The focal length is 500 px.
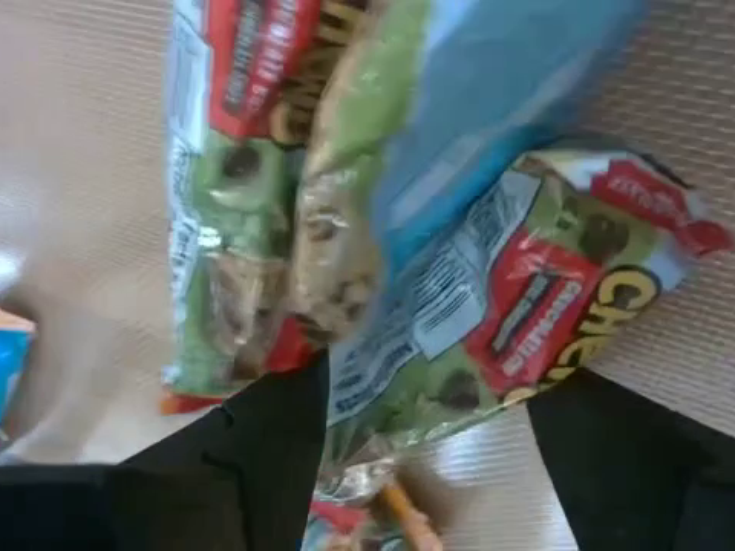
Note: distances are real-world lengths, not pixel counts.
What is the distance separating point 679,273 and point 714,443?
0.02m

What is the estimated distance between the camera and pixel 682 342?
0.303ft

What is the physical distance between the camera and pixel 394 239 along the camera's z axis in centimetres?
7.8

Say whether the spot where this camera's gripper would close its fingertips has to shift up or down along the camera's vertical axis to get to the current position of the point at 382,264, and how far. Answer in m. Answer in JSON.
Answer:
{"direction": "up", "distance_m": 0.021}

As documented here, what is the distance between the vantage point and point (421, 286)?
0.09m

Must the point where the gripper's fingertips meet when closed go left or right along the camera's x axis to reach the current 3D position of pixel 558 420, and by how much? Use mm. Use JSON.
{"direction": "right", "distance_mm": 21}

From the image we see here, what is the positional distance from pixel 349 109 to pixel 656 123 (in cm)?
5.2

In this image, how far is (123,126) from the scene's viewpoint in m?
0.12

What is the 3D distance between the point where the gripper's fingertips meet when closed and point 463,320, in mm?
28

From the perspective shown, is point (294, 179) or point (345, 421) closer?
point (294, 179)

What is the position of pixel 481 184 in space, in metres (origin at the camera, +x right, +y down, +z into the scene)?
(0.017, -0.014, 0.074)

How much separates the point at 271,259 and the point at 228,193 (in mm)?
14

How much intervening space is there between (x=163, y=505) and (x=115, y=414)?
178 millimetres

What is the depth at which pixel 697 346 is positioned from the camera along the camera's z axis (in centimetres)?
9.1

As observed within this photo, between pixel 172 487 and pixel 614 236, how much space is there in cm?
6.1

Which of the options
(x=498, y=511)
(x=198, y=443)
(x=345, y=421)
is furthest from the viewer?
(x=498, y=511)

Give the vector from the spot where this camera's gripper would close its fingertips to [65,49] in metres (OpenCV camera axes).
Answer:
(-0.087, -0.074, 0.013)

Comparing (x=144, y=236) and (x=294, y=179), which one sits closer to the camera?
(x=294, y=179)

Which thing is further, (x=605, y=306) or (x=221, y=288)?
(x=221, y=288)

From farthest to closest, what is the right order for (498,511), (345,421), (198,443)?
1. (498,511)
2. (345,421)
3. (198,443)

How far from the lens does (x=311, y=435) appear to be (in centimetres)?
8.8

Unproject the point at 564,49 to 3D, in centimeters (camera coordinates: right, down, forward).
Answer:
(2.2, -2.5, 5.5)

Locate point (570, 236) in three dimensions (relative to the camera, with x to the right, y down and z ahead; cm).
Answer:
(2.8, -0.5, 6.8)

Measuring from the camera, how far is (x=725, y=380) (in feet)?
0.30

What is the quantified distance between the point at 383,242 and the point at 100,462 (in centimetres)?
21.6

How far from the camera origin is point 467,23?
0.05m

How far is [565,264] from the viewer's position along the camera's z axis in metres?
0.07
